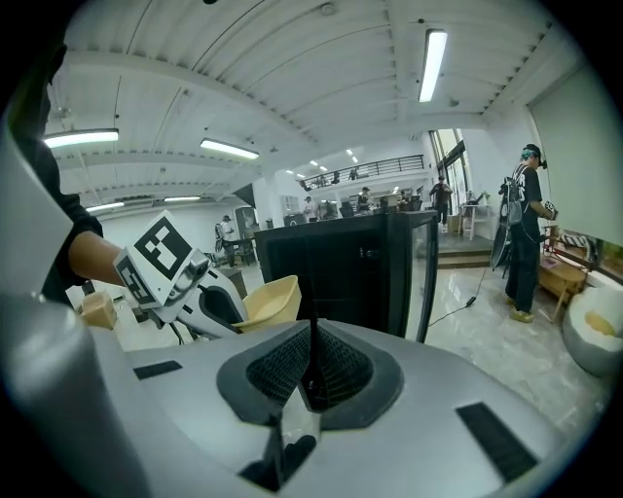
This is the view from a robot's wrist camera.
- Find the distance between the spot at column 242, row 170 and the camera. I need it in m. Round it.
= 3.7
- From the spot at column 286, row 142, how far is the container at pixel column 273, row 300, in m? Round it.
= 3.6
